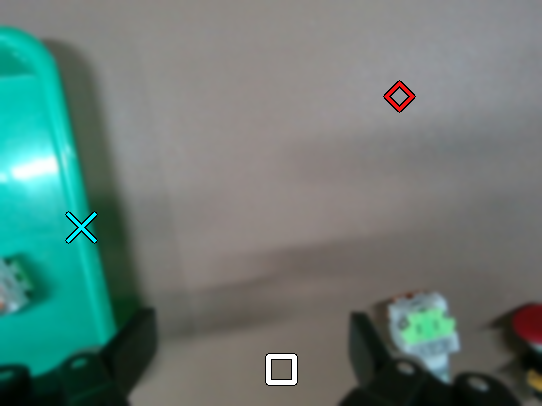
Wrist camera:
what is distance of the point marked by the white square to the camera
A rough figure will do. 10 inches
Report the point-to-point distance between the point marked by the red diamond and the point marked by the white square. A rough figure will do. 9 inches
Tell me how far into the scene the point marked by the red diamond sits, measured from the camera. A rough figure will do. 9 inches
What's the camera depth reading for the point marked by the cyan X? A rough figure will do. 8 inches
